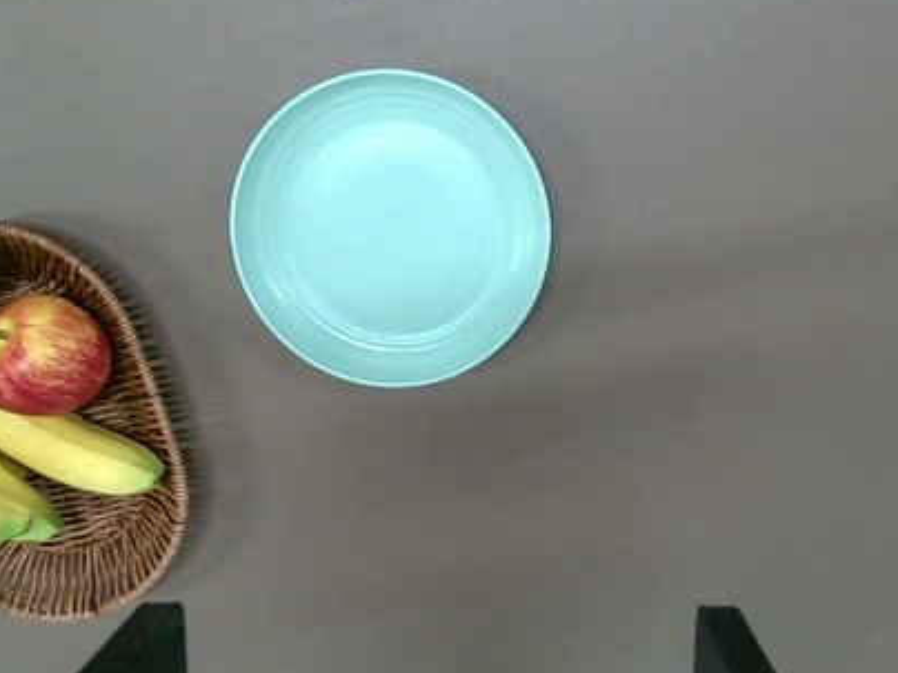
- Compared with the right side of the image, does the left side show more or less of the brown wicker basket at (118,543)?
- More.
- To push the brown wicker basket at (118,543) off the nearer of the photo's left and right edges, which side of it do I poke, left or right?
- Right.
